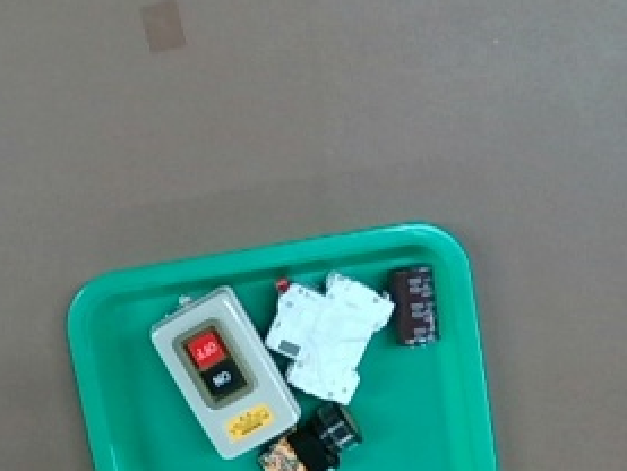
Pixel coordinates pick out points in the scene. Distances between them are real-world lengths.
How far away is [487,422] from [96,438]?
0.259 m

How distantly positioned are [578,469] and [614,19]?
0.303 m

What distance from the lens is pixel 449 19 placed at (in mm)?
584

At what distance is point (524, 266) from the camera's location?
1.957ft

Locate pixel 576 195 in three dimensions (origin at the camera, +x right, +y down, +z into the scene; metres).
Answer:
(0.174, -0.025, 0.596)

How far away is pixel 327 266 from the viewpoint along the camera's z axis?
22.77 inches

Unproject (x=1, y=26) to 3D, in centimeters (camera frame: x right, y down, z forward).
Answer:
(-20.0, -13.3, 56.8)

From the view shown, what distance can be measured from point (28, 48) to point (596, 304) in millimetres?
411

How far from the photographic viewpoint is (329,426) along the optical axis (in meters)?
0.569

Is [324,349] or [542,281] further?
[542,281]

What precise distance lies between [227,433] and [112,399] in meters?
0.086

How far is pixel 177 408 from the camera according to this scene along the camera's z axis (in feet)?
1.924

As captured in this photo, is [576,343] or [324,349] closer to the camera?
[324,349]

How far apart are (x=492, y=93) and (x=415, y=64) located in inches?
2.12

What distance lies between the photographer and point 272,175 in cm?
58.3

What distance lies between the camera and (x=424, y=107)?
58.6 centimetres

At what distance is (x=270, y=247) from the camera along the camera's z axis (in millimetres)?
569

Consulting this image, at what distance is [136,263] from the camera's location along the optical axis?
581 millimetres

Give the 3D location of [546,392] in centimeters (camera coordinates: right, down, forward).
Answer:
(16.0, 10.9, 60.3)

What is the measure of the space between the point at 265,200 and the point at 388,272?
0.307 ft
